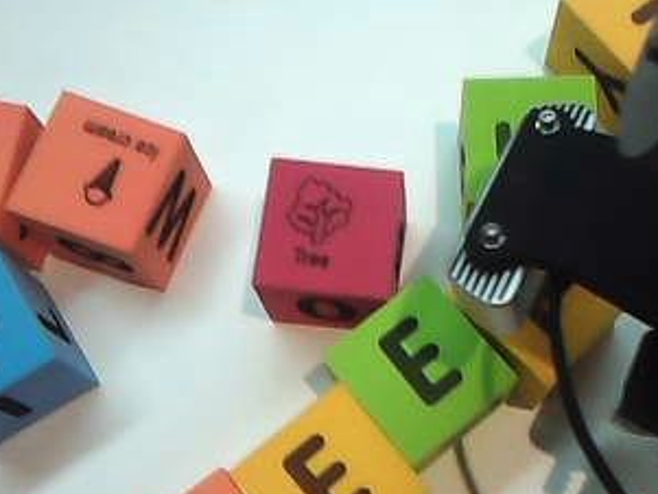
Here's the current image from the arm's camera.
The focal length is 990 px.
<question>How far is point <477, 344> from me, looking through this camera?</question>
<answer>Approx. 34.7 cm</answer>
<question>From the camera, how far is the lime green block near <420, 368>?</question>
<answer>Approx. 34.6 cm</answer>
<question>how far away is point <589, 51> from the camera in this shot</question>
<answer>Approx. 39.6 cm</answer>
